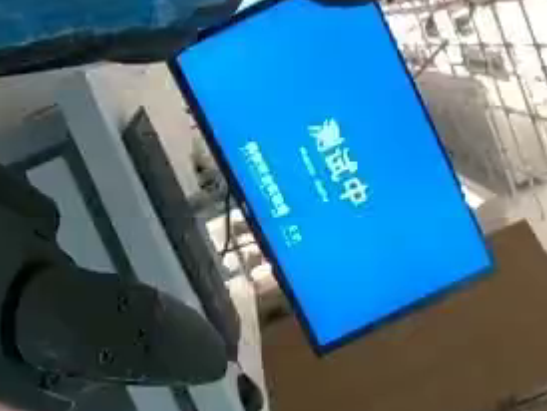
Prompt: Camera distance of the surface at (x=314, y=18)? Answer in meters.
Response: I'd estimate 1.19 meters.

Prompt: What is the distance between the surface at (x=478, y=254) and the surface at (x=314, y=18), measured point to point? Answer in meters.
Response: About 0.45 meters.

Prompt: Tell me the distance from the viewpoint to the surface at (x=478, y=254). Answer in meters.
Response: The camera is 1.26 meters from the surface at (x=478, y=254).

